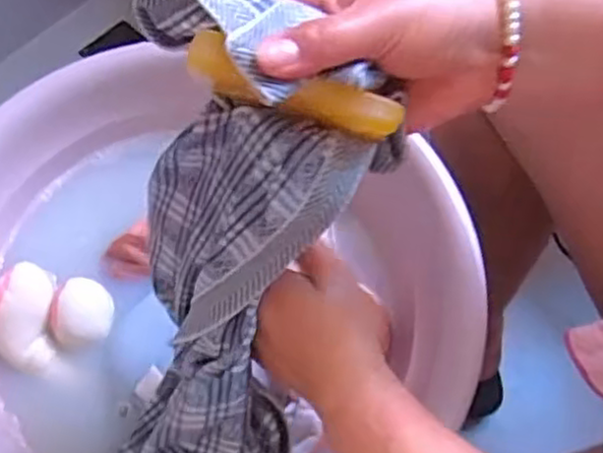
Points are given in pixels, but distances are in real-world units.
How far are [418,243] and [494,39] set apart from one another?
0.249 meters

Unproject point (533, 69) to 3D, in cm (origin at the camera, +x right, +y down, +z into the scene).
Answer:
(11.0, -7.5, 35.5)

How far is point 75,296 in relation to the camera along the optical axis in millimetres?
542

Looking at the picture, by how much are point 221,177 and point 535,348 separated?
25.88 inches

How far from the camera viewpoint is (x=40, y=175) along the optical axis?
1.943 feet

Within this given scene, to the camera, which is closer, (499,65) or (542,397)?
(499,65)

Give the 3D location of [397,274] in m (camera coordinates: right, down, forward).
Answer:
(0.074, 0.038, 0.574)

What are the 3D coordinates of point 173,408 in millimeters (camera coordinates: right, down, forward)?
(-79, 111, 428)

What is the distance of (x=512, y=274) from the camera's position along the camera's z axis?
731mm

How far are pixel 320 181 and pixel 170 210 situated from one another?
0.116m

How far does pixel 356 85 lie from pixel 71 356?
33.2cm

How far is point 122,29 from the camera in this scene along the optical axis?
1.172m

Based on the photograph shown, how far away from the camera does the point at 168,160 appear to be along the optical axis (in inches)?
15.80

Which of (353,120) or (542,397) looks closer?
(353,120)

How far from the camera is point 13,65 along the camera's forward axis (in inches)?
43.79

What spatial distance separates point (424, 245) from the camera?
571mm

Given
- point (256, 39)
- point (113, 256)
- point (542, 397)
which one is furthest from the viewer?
point (542, 397)

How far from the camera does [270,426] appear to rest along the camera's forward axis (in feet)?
1.533

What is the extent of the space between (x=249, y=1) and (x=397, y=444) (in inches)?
9.34

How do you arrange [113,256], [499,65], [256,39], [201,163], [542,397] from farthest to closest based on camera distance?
[542,397]
[113,256]
[201,163]
[499,65]
[256,39]

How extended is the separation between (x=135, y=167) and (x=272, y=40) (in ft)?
1.079

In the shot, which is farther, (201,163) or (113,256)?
(113,256)

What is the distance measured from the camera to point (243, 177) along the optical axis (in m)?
0.363
